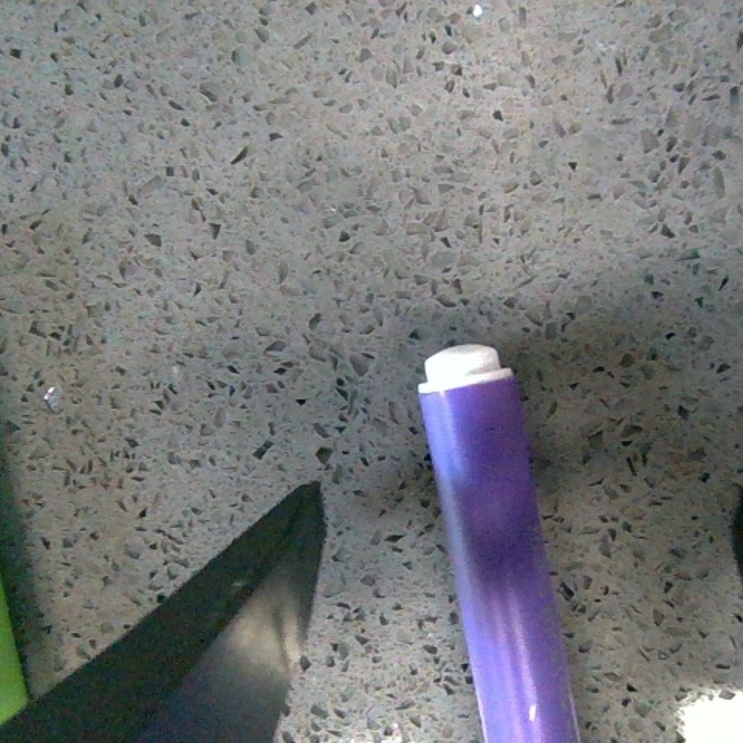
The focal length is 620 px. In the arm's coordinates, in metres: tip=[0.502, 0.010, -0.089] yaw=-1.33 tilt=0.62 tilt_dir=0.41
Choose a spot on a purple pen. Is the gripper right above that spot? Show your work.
Purple pen: pixel (491, 544)
Going straight down, the gripper lands at: (519, 510)
Gap right in the image ~ -0.004 m
Gap up in the image ~ -0.005 m
Image right, in the arm's axes = (cos(yaw), sin(yaw)) = (cos(-1.33), sin(-1.33)) = (0.238, -0.971)
Image up, in the arm's axes = (-sin(yaw), cos(yaw)) = (0.971, 0.238)
Move = gap right * image right + gap up * image up = -0.004 * (0.238, -0.971) + (-0.005) * (0.971, 0.238) = (-0.006, 0.003) m
Target = tip + move = (0.502, 0.010) + (-0.006, 0.003) = (0.496, 0.013) m
Length of the move = sqrt((-0.006)**2 + 0.003**2) = 0.007 m
Lined up (within 0.02 m)? 0.007 < 0.02, so yes
